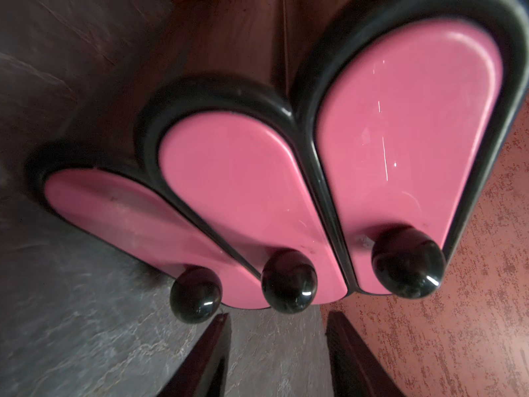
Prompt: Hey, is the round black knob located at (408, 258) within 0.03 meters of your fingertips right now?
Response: no

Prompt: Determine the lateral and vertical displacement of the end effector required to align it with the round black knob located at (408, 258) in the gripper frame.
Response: right 0.057 meters / up 0.021 meters

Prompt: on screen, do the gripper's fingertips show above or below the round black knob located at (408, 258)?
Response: below

